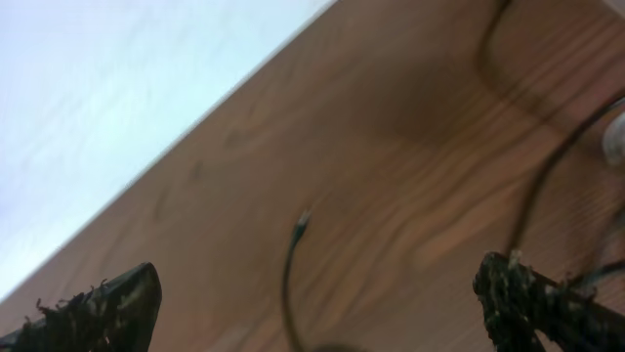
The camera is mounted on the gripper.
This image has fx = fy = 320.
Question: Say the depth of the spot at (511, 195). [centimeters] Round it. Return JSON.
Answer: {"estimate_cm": 27}

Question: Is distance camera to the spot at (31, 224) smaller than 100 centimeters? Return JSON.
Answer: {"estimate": true}

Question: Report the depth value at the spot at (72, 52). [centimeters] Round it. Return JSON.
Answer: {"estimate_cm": 34}

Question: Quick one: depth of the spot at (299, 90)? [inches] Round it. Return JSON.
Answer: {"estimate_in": 16}

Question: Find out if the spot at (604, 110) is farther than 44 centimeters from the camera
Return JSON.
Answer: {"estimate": false}

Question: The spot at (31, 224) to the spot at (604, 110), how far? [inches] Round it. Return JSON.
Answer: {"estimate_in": 29}

